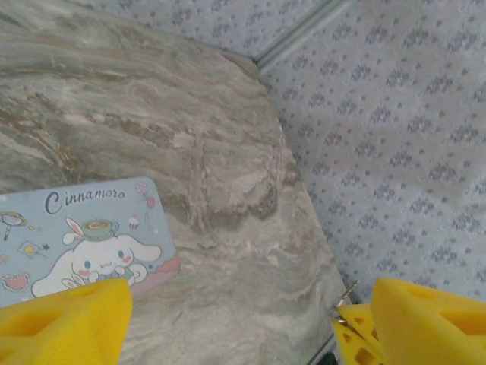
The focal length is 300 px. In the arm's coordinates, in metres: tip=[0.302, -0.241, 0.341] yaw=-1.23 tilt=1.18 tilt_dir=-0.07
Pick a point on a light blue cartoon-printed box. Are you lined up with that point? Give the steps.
Light blue cartoon-printed box: pixel (68, 237)
Where the gripper would land if lowered vertically: (25, 344)
Offset right in the image ≈ -0.009 m (measured parallel to the ground, though from here the point appears right of the landing spot)
Offset up in the image ≈ 0.089 m
Image right, in the arm's axes = (cos(yaw), sin(yaw)) = (cos(-1.23), sin(-1.23)) = (0.334, -0.942)
Image up, in the arm's axes = (-sin(yaw), cos(yaw)) = (0.942, 0.334)
Move = offset right × image right + offset up × image up = -0.009 × (0.334, -0.942) + 0.089 × (0.942, 0.334) = (0.081, 0.038) m
Target = tip + move = (0.302, -0.241) + (0.081, 0.038) = (0.383, -0.203) m
Length of the move = √(0.081² + 0.038²) = 0.089 m
Lined up (within 0.02 m)? 0.089 ≥ 0.02, so no
